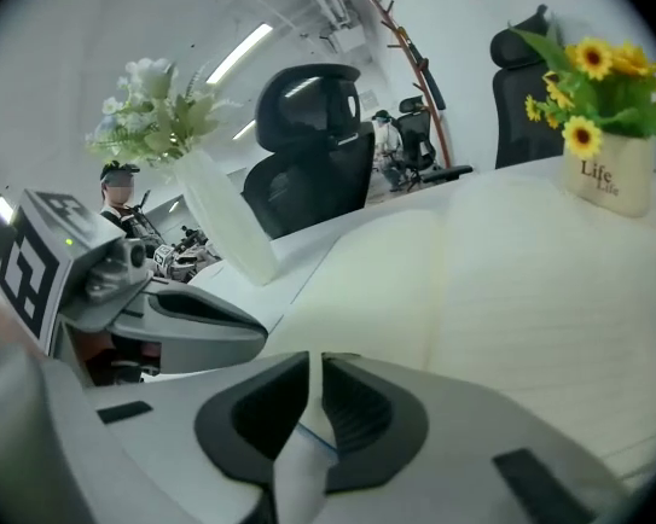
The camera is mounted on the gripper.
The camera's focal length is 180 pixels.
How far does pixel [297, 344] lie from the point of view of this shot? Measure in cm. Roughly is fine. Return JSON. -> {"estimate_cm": 14}
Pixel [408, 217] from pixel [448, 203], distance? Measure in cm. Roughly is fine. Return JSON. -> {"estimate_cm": 6}
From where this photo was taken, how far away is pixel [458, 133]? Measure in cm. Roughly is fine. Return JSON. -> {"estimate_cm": 133}
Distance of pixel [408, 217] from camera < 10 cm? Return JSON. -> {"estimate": false}
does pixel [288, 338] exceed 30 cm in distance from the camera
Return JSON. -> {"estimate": false}
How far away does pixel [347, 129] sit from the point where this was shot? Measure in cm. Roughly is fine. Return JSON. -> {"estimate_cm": 37}
